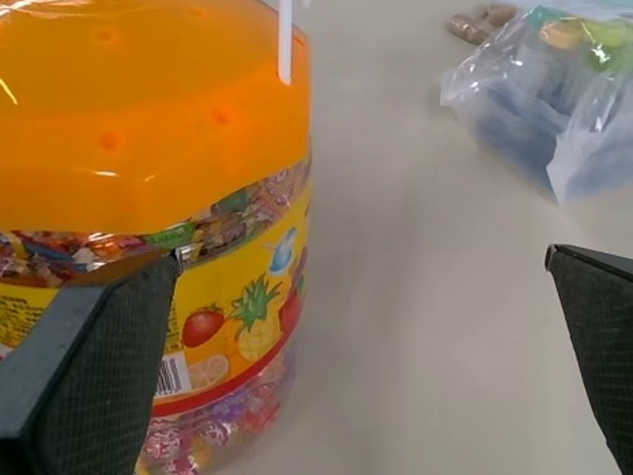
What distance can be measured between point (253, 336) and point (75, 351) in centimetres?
13.6

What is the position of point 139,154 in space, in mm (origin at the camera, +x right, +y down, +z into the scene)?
(-41, -19, 126)

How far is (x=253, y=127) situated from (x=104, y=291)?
7.5cm

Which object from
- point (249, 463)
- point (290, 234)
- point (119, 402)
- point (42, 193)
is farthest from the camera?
point (249, 463)

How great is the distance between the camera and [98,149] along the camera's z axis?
0.125 m

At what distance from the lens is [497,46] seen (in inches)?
17.80

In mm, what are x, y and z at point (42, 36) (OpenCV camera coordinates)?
(-70, -52, 139)

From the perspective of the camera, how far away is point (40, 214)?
0.131 meters

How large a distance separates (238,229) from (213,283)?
0.020 m

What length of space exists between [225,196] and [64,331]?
79 mm

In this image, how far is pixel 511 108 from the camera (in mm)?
450

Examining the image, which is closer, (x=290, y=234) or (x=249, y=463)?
(x=290, y=234)

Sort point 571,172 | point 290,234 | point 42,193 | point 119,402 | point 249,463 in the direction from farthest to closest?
1. point 571,172
2. point 249,463
3. point 290,234
4. point 42,193
5. point 119,402

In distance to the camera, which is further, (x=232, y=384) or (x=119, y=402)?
(x=232, y=384)

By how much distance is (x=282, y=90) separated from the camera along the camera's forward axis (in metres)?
0.148

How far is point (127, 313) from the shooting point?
0.079 meters

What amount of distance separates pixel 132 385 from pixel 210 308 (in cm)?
9.2

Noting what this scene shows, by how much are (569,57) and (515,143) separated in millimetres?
82

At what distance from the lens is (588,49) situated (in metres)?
0.390

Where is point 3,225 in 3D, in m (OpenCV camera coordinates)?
(-0.076, -0.003, 0.135)

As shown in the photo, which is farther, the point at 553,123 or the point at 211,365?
the point at 553,123

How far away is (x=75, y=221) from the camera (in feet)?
0.428

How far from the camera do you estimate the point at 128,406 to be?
3.08 inches
